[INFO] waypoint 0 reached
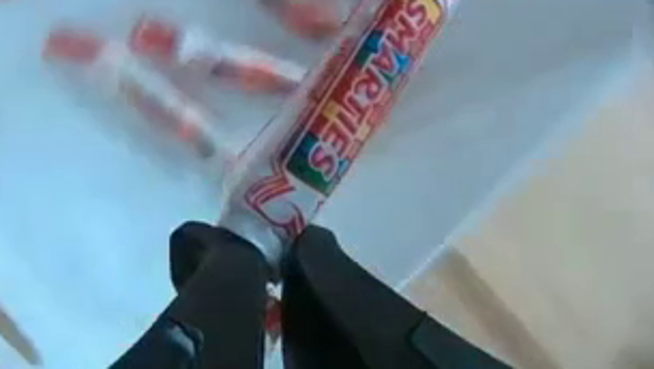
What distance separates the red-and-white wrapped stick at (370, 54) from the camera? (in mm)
114
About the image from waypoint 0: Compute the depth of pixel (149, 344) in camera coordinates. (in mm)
68
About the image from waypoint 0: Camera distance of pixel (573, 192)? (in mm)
304
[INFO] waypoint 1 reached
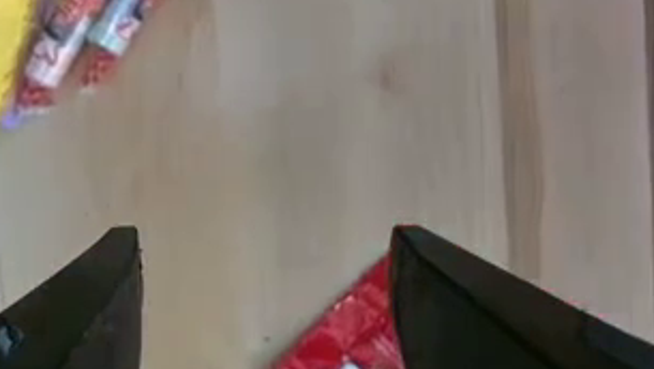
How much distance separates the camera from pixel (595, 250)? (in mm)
234
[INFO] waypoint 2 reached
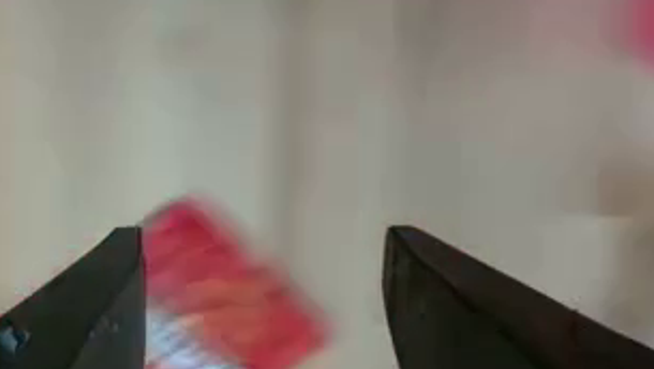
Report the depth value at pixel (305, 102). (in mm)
241
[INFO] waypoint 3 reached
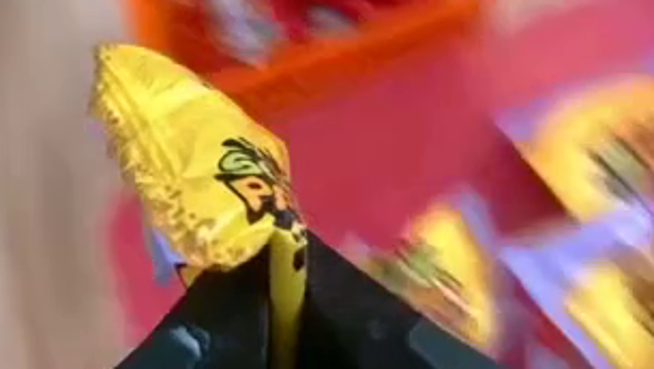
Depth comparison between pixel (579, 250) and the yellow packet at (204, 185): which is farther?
pixel (579, 250)
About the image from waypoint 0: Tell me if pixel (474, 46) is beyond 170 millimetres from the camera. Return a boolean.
True
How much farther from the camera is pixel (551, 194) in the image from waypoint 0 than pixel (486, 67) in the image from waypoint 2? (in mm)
51
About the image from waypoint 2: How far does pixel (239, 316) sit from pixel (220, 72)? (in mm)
95
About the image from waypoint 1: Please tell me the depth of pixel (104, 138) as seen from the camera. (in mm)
227
